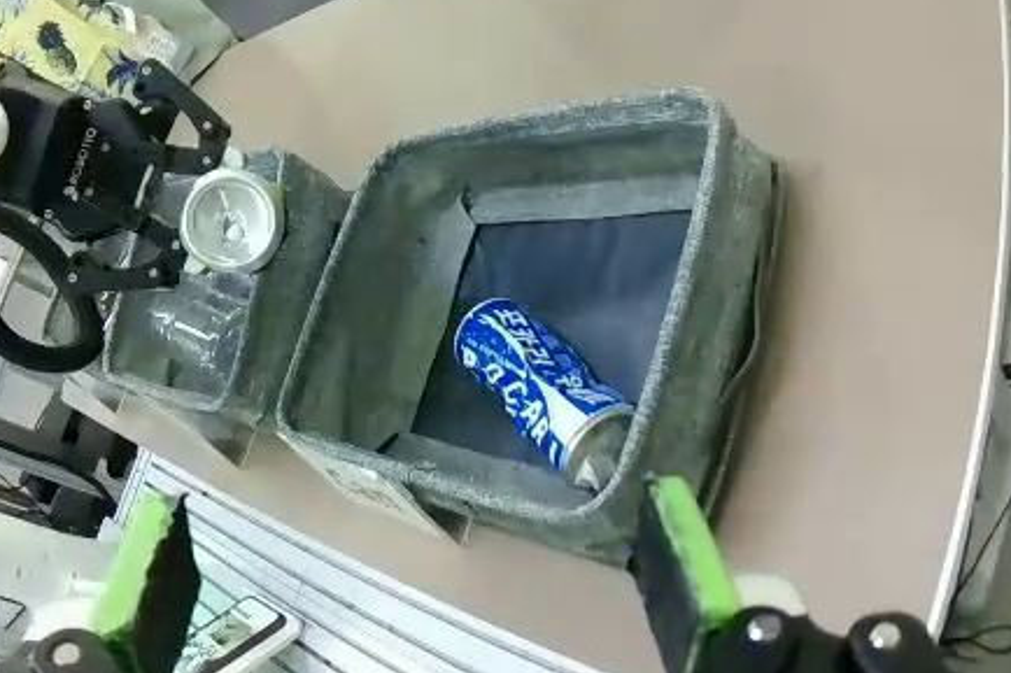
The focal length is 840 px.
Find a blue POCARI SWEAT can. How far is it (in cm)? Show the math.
Position in the image: (567, 411)
Endpoints: (512, 421), (578, 355)
Span in the image = √((578 - 512)² + (421 - 355)²) = 93 px
True span ≈ 5.0 cm
Depth = focal length × true span / span in the image = 840 × 5.0 / 93 = 45.2 cm
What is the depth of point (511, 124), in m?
0.496
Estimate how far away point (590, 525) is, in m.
0.354
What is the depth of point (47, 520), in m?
2.481
